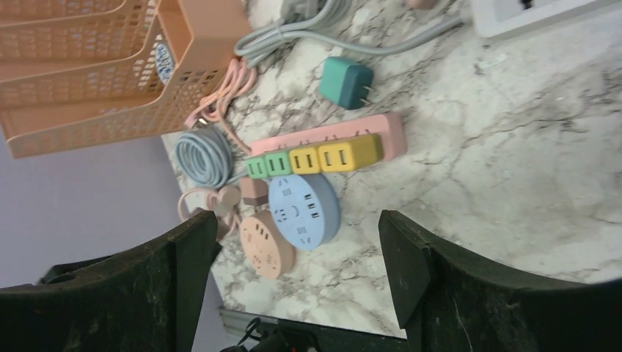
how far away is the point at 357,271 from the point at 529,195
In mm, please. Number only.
220

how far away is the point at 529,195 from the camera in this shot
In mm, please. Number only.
242

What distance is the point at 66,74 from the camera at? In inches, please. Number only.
18.5

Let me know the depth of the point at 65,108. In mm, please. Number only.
538

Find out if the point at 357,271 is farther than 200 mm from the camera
yep

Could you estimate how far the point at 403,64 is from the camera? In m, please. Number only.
0.287

